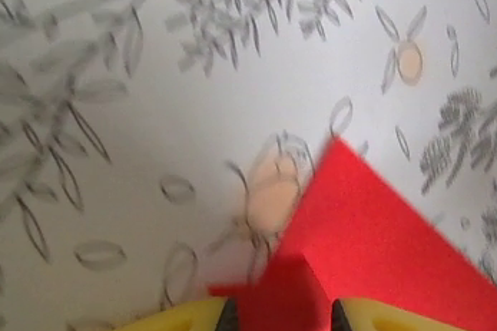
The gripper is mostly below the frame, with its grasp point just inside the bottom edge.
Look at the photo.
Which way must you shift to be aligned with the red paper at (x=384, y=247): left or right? Looks like right.
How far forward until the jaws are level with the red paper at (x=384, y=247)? Estimated 3.0 cm.
